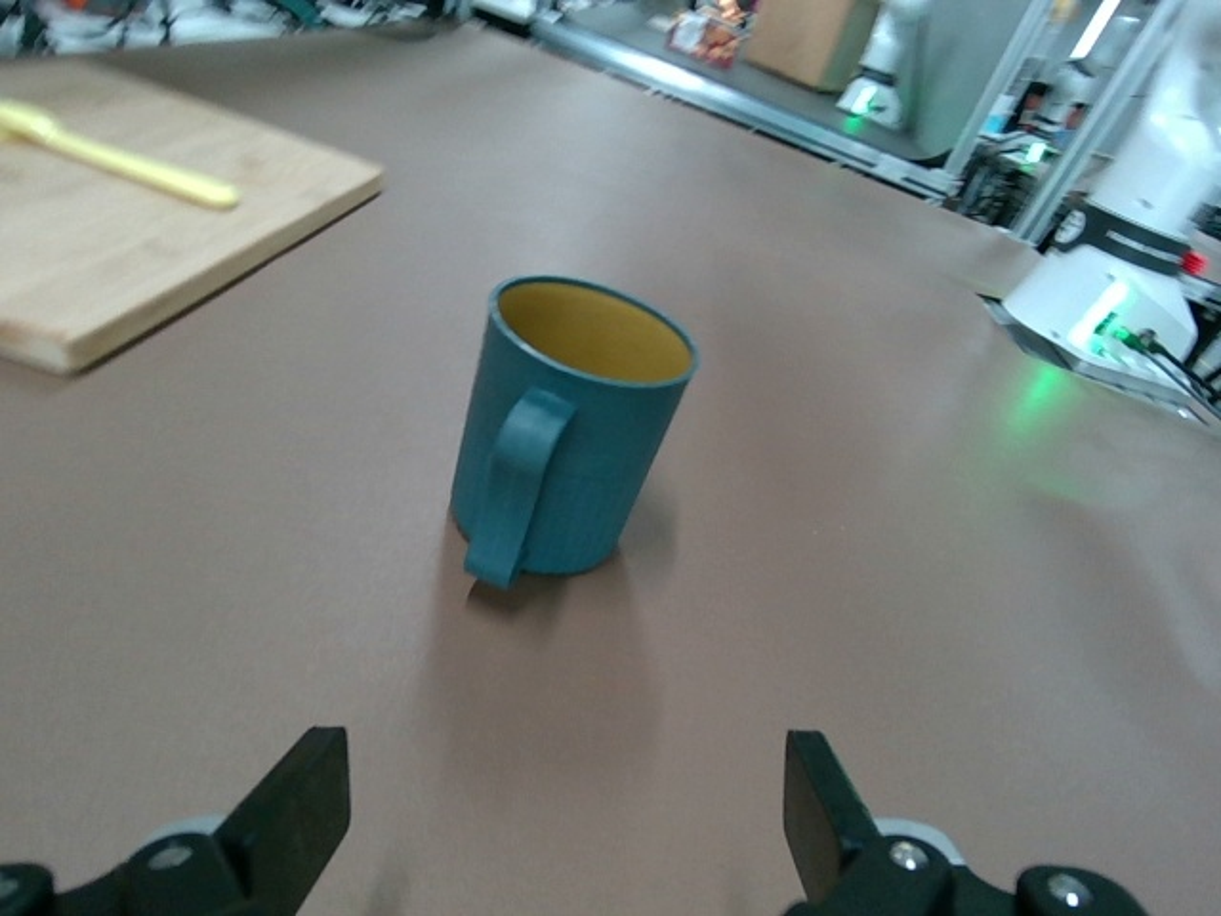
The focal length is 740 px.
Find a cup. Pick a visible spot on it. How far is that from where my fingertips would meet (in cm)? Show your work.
Where the fingertips would meet: at (569, 745), depth ≈ 16.4 cm
Cup: at (571, 447), depth ≈ 25.3 cm
Ahead = object depth - fingertip depth = 25.3 - 16.4 = 8.9 cm
Right of the fingertips ≈ -0.5 cm
Down from the fingertips ≈ -6.9 cm
Distance = √(ahead² + right² + down²) = √(8.9² + (-0.5)² + (-6.9)²) = 11.3 cm
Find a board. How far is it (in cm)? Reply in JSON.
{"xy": [155, 210], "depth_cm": 40.2}
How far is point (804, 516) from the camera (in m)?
0.393
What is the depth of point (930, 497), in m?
0.455
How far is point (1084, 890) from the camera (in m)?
0.094
